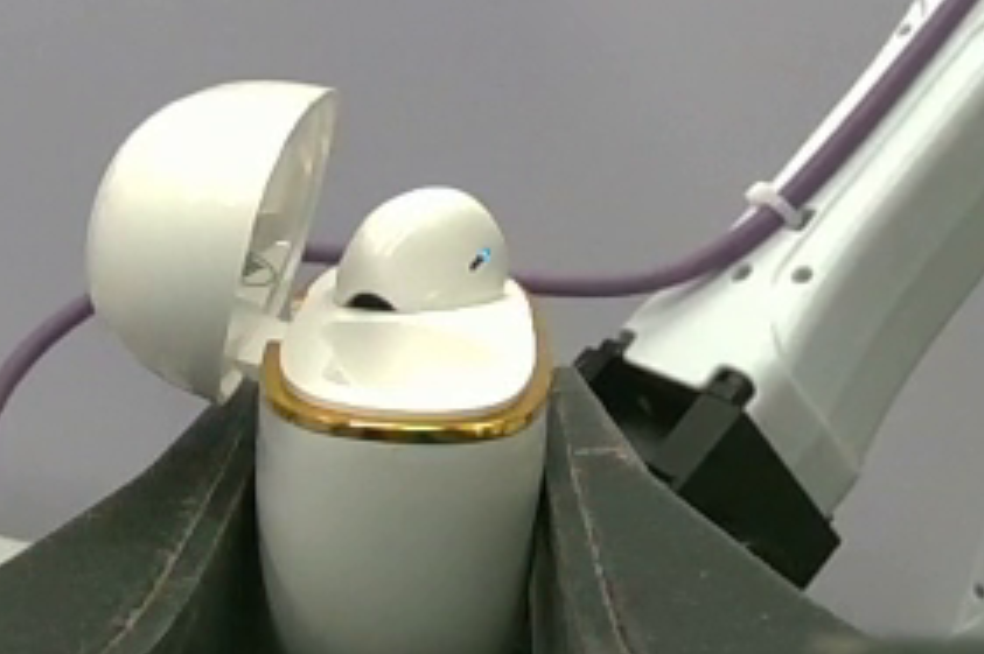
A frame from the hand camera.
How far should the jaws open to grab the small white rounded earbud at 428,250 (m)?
Around 0.015 meters, I'd say.
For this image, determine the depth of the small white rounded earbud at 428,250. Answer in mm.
Somewhere near 125 millimeters.
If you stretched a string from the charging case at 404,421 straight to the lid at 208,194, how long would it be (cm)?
Looks like 3.0 centimeters.
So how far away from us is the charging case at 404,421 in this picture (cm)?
The charging case at 404,421 sits about 10.4 centimeters away.
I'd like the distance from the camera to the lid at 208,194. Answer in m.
Somewhere near 0.120 meters.
